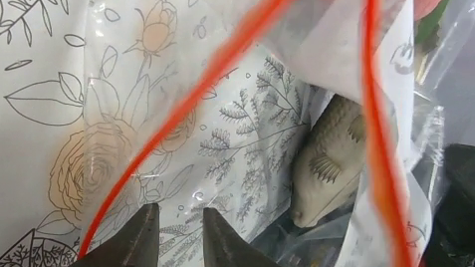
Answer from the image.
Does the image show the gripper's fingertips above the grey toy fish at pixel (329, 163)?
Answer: No.
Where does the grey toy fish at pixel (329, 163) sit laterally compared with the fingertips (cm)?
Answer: My estimate is 9.4 cm to the right.
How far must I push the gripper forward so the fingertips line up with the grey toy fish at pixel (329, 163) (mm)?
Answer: Roughly 79 mm ahead of the tips.
